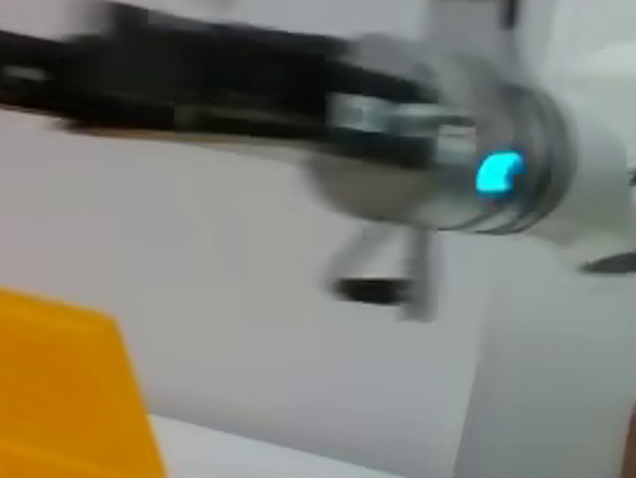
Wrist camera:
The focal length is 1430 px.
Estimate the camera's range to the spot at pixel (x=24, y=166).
873 millimetres
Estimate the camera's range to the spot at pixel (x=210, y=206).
863 millimetres
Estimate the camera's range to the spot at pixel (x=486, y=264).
849 millimetres
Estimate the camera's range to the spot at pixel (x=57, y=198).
873 millimetres
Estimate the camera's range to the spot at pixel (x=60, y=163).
870 millimetres
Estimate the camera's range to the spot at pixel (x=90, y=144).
866 millimetres
